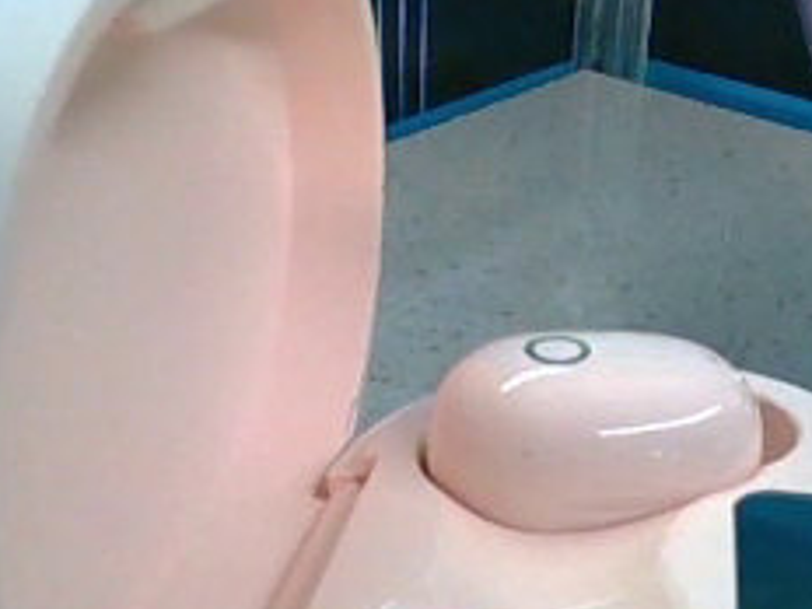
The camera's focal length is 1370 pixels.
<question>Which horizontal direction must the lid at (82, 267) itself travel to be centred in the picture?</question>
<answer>right</answer>
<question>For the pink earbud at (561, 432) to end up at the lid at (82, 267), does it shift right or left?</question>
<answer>left</answer>
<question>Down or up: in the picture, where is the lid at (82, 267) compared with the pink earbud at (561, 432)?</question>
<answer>up</answer>
